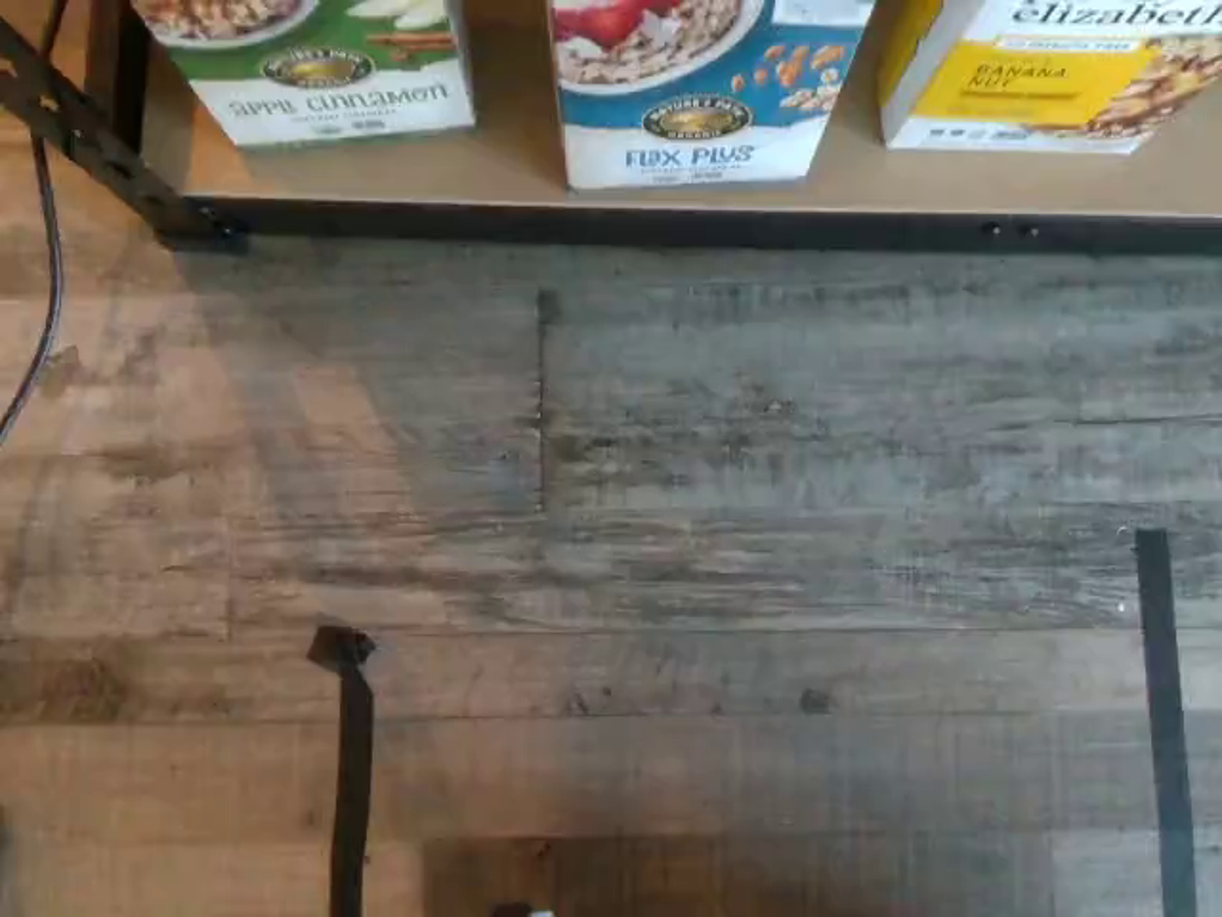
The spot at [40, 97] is 0.169 meters above the floor.
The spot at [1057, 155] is 0.077 meters above the floor.
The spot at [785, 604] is 0.000 meters above the floor.
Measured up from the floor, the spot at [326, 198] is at 0.080 meters.
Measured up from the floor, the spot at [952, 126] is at 0.109 meters.
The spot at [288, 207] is 0.066 meters above the floor.
